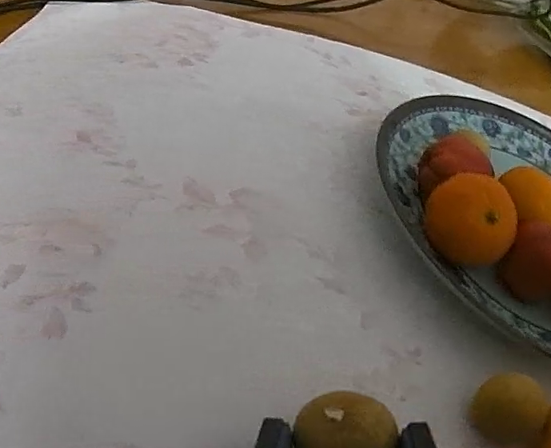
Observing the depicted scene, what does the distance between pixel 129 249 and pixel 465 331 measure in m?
0.12

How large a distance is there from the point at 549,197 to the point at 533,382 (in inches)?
3.49

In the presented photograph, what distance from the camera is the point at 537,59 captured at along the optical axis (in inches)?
16.96

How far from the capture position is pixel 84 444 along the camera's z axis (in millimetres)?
117

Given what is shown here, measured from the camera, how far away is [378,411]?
0.11 meters

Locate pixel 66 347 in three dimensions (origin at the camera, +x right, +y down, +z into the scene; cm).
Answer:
(-6.4, 3.5, 13.6)

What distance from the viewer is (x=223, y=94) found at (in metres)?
0.25

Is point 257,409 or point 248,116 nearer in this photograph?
point 257,409

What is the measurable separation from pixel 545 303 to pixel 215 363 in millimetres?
134

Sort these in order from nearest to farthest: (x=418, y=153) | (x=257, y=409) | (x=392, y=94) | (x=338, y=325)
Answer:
(x=257, y=409)
(x=338, y=325)
(x=418, y=153)
(x=392, y=94)

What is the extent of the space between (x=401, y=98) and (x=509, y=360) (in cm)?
17.9

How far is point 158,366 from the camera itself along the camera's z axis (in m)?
0.14

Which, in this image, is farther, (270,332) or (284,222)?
(284,222)

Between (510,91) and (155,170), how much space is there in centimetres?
29.4

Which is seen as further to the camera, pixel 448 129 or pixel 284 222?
pixel 448 129

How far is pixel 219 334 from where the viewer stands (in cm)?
14.9

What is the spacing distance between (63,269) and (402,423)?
0.12 meters

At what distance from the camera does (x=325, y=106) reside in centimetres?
25.6

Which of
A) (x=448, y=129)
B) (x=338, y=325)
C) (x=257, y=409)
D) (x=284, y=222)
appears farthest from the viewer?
(x=448, y=129)

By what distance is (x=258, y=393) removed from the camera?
138 mm

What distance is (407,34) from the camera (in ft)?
1.24

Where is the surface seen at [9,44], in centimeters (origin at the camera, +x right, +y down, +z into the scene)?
(-16.6, -11.7, 26.0)

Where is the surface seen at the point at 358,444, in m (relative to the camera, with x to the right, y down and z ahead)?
(0.019, 0.052, 0.106)
